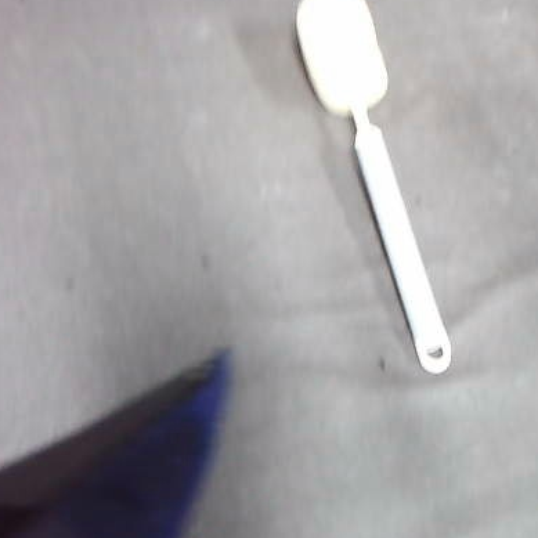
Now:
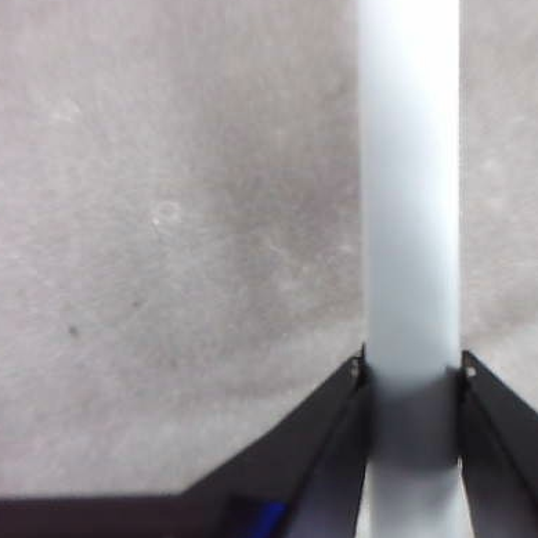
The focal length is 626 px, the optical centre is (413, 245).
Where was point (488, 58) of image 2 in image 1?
[492, 105]
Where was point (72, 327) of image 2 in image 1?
[205, 258]
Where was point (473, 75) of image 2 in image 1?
[482, 114]
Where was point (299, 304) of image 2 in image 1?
[367, 253]
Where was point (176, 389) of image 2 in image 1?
[281, 303]
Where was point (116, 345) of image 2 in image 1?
[237, 272]
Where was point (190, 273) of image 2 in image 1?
[288, 228]
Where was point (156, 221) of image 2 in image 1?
[263, 194]
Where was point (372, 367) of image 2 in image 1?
moved
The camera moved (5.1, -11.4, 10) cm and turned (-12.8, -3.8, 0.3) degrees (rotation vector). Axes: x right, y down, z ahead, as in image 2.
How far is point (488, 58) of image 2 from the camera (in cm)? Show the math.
Match in image 1: (492, 105)
Lens distortion: small
With the camera's turn undone = (492, 105) rotated by (12.8, 3.8, -0.3) degrees = (542, -56)
Disparity in y = -56 − 58 = -114 px
Pixels from centre = -56 − 245 = -301 px
Depth = (focal length × move down − pixels from centre × move ahead) ÷ disparity = (626 × (-11.4) − (-301) × 10) ÷ (-114) = (-7136.4 − (-3010)) ÷ (-114) = -4126.4 ÷ (-114) = 36.2 cm
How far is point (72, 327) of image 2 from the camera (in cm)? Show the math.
Match in image 1: (205, 258)
Lens distortion: small
With the camera's turn undone = (205, 258) rotated by (12.8, 3.8, -0.3) degrees = (246, 118)
Disparity in y = 118 − 327 = -209 px
Pixels from centre = 118 − 245 = -127 px
Depth = (focal length × move down − pixels from centre × move ahead) ÷ disparity = (626 × (-11.4) − (-127) × 10) ÷ (-209) = (-7136.4 − (-1270)) ÷ (-209) = -5866.4 ÷ (-209) = 28.1 cm
